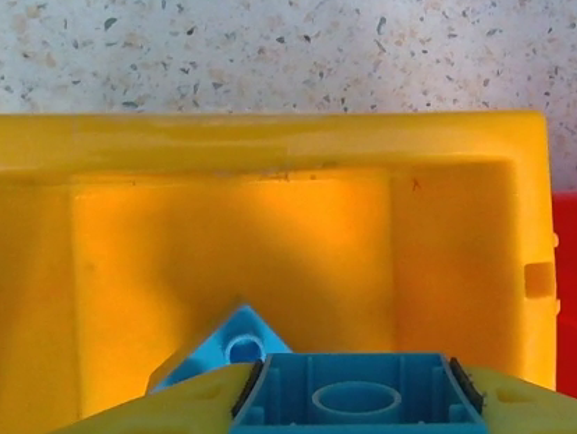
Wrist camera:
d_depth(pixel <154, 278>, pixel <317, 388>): 81 millimeters
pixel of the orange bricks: Not found
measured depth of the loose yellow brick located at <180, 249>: Not in frame
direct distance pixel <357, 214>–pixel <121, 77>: 84 millimeters
